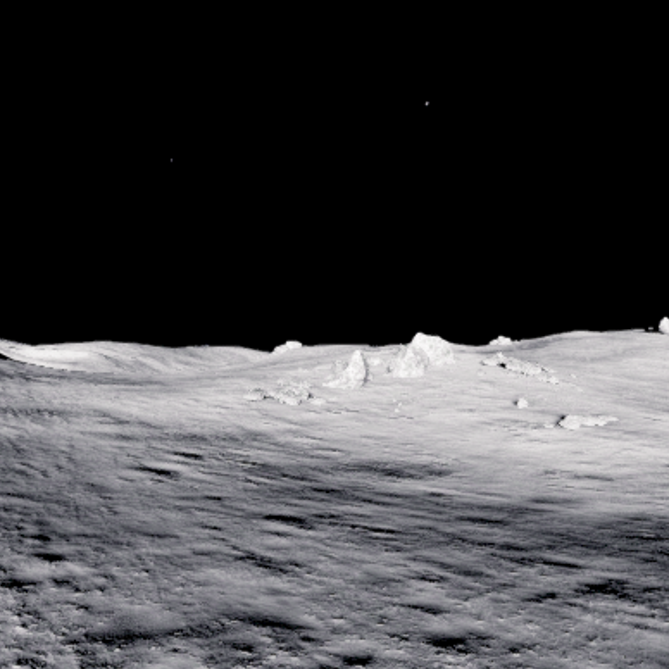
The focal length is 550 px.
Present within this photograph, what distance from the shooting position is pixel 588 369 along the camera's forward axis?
159 feet

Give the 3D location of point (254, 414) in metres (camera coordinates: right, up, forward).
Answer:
(-4.01, -4.12, 28.84)

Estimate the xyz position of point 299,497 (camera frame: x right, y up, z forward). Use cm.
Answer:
(-90, -438, 1514)

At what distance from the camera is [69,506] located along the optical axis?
12113 millimetres

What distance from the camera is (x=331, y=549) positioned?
35.6 feet

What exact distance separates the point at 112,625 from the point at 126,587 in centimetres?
117

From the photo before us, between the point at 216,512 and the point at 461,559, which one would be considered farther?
the point at 216,512

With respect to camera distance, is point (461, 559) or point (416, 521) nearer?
point (461, 559)

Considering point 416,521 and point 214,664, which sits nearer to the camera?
point 214,664

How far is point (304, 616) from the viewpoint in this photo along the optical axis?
7.73 metres

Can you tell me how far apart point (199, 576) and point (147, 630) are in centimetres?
183

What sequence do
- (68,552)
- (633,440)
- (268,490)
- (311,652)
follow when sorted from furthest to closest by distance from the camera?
(633,440) → (268,490) → (68,552) → (311,652)

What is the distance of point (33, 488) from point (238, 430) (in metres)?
12.5

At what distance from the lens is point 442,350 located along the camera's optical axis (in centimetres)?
4007

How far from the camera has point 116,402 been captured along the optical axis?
94.3 feet

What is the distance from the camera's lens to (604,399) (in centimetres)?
3473

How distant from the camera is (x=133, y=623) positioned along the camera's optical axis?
7.17m

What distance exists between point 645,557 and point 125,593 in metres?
10.5

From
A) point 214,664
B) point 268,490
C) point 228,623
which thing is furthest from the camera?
point 268,490

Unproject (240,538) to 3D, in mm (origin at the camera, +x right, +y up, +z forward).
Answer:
(-1774, -3947, 10983)

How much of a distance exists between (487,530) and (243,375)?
1119 inches

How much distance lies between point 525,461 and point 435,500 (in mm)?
8353

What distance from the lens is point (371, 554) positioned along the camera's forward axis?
10704mm
